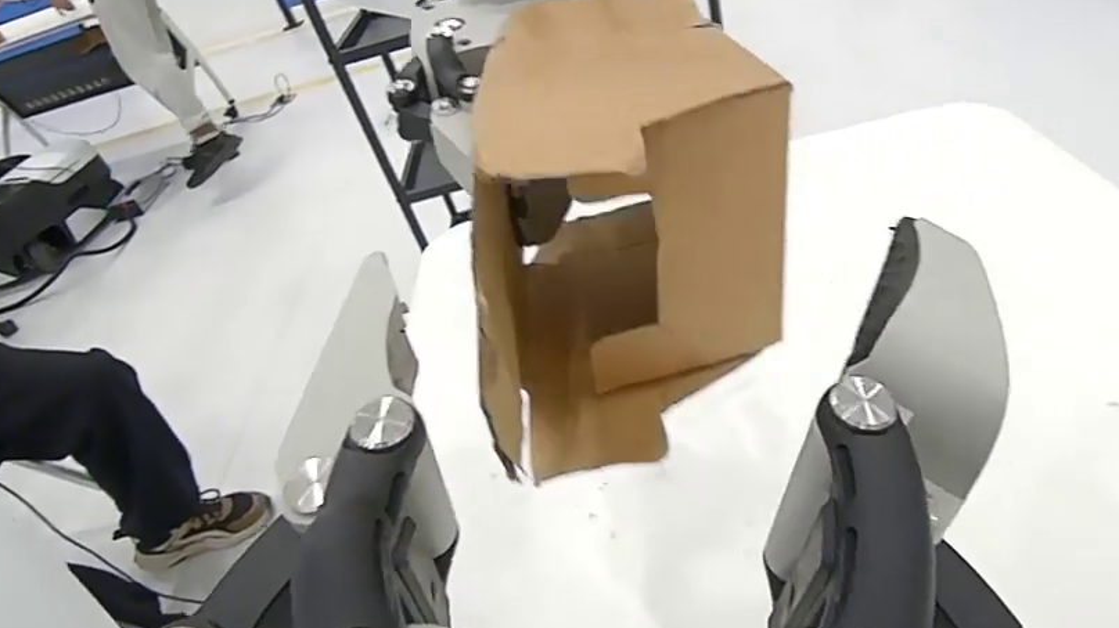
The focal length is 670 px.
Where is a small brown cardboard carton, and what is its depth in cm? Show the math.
Pixel: (605, 96)
Opposite edges: (472, 233), (783, 233)
Size in pixels = 783 - 472 = 311 px
True size ≈ 8.1 cm
Distance = focal length * true size / size in pixels = 670 * 8.1 / 311 = 17.5 cm
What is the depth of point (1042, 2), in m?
2.342
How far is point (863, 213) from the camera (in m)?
0.555
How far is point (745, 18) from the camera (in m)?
2.800
